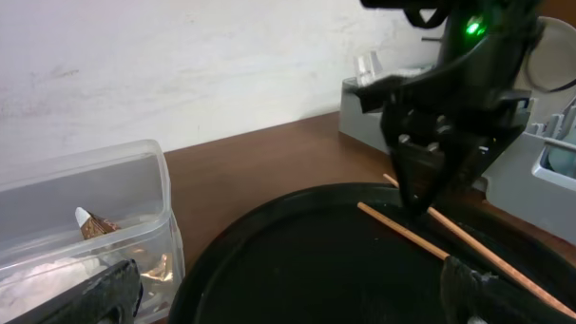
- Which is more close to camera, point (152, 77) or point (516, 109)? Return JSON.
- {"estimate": "point (516, 109)"}
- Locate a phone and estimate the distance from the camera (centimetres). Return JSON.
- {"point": null, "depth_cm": null}
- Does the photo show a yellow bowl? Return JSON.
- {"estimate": false}
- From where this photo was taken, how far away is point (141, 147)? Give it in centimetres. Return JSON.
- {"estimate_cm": 37.7}
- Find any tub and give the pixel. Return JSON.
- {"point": [161, 249]}
